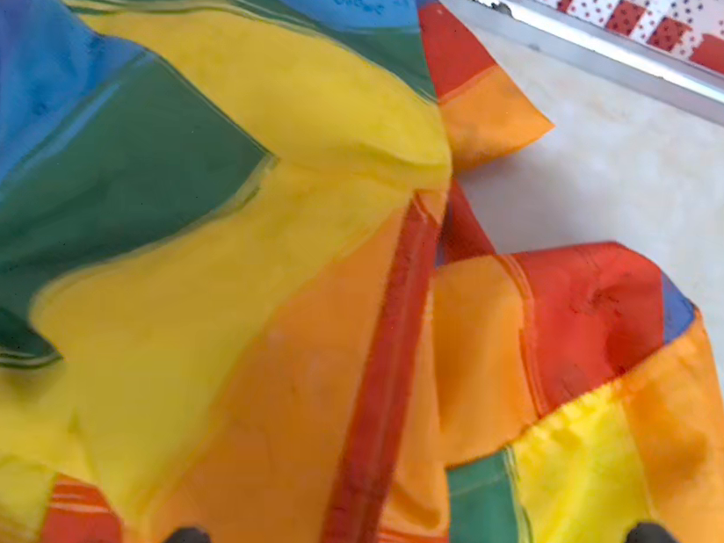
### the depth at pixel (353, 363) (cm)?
15.5 centimeters

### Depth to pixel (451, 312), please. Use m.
0.190 meters

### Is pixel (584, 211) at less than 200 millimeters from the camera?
no

